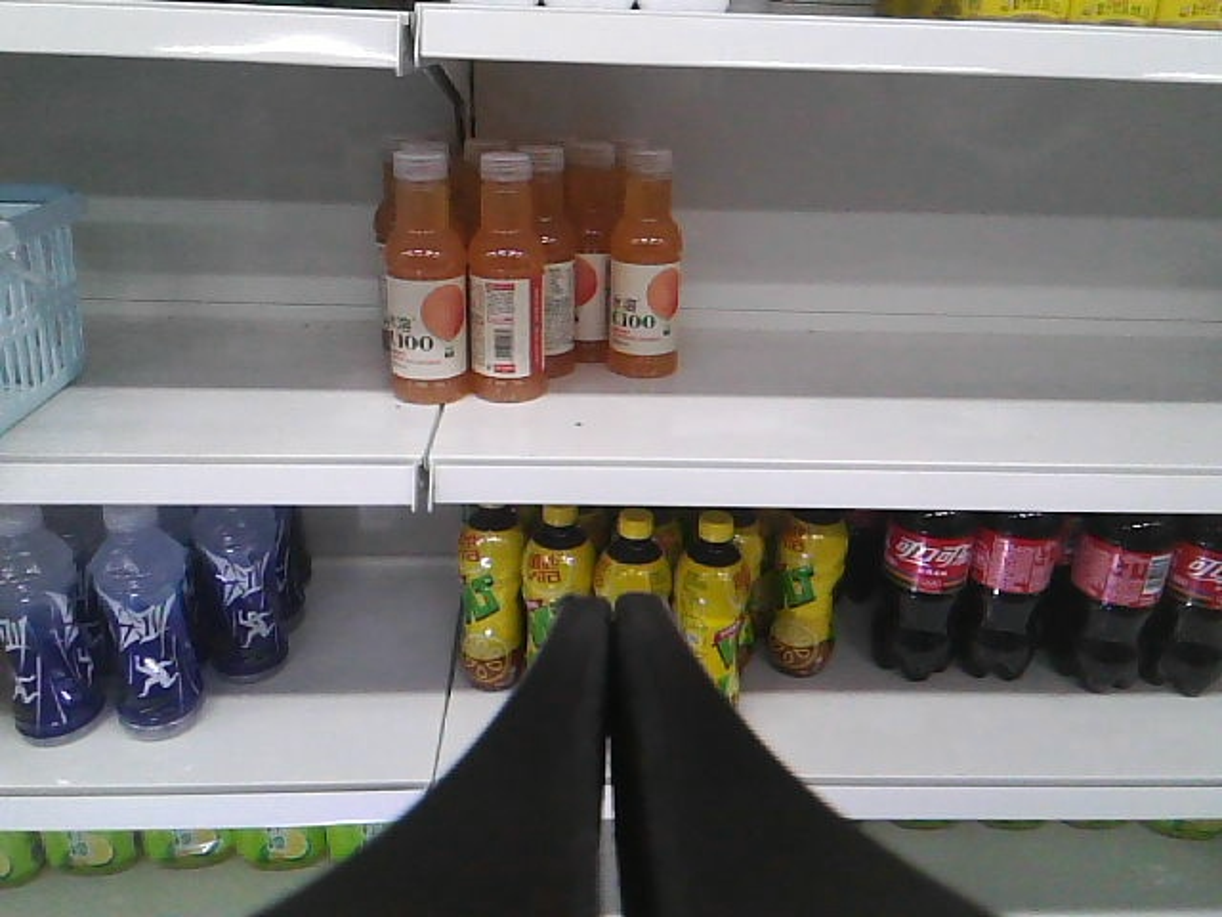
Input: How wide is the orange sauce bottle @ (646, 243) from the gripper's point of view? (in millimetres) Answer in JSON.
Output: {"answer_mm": 60}
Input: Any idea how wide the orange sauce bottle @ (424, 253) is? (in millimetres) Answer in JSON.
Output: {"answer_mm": 61}
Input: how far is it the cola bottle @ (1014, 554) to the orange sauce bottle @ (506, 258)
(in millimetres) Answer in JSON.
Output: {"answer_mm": 544}
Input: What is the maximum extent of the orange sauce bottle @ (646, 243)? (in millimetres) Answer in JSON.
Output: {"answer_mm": 198}
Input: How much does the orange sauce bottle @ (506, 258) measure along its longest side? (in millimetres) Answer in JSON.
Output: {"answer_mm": 197}
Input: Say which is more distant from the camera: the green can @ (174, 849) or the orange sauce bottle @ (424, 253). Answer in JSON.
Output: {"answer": "green can"}
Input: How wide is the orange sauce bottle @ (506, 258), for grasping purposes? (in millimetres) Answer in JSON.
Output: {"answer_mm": 56}
